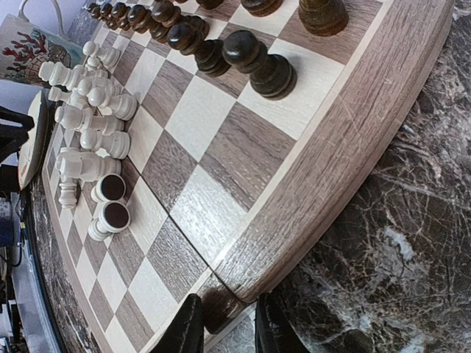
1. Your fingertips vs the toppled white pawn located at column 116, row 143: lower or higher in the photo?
Lower.
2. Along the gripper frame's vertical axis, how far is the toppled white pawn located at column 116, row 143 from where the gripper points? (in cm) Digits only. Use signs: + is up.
4.8
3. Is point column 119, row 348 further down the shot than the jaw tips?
Yes.
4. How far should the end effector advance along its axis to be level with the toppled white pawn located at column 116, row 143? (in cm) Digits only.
6.3
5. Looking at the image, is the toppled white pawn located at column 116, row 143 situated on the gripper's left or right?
left
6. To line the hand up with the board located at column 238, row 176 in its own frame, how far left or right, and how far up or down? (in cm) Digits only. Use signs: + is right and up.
0.3, 4.8
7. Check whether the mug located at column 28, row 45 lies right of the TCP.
No.
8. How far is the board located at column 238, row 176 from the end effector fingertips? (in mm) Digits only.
52
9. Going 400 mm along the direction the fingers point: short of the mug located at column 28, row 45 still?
No.
